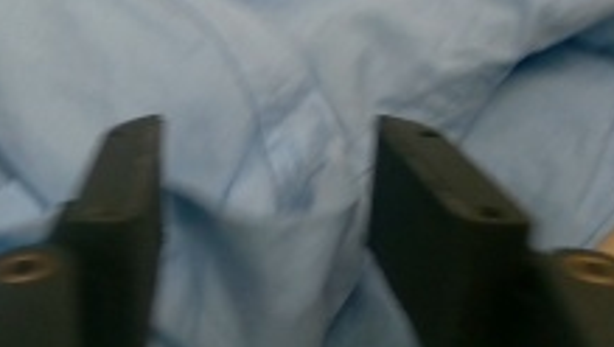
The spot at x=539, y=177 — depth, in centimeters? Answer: Approx. 12.2 centimetres.
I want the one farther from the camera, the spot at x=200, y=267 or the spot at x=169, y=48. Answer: The spot at x=169, y=48.
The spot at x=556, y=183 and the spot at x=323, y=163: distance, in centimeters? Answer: Approx. 4.3 centimetres.
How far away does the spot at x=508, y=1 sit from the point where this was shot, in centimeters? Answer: Approx. 13.1 centimetres.
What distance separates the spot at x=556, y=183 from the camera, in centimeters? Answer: Approx. 12.1 centimetres.
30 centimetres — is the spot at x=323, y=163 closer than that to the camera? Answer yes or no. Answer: Yes.
